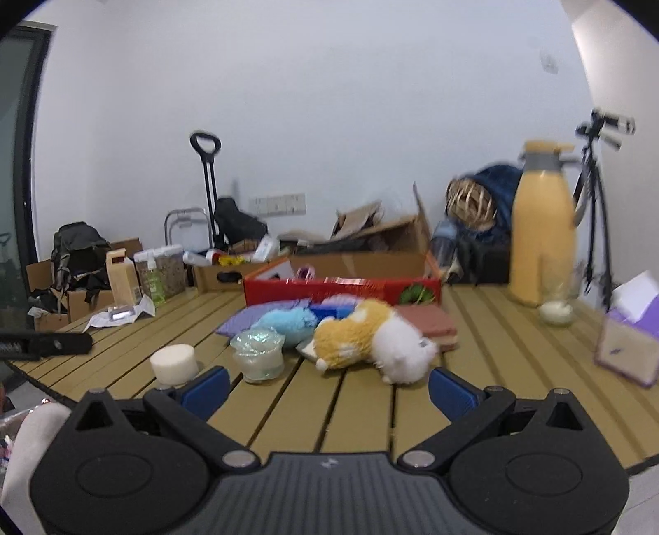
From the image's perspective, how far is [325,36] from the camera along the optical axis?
0.97 meters

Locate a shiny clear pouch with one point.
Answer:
(258, 358)

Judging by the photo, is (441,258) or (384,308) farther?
(441,258)

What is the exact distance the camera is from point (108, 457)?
0.149 ft

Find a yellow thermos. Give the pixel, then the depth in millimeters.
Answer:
[542,231], 437 millimeters

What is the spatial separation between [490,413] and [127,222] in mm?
1873

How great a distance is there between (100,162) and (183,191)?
75.9 cm

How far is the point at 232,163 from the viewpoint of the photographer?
48.81 inches

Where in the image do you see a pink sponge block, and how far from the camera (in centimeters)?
(428, 325), 37.4 centimeters

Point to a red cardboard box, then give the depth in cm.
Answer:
[342, 286], 47.2 cm

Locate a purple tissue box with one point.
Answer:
[630, 338]

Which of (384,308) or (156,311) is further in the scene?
(156,311)

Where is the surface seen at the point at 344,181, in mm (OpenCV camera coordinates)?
(54, -469, 1176)

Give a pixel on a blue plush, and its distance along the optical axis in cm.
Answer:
(288, 323), 36.4 cm

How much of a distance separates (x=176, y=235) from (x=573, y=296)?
158.5 cm

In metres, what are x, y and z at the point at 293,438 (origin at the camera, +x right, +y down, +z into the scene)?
(-0.032, 0.121, 0.244)

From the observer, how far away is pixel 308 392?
314 mm

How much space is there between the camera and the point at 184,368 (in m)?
0.33

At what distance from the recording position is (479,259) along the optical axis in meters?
0.62

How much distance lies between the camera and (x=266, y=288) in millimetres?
501

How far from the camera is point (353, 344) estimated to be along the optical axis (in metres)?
0.33

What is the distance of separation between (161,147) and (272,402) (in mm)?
1546

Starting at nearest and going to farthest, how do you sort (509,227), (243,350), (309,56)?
(243,350)
(509,227)
(309,56)
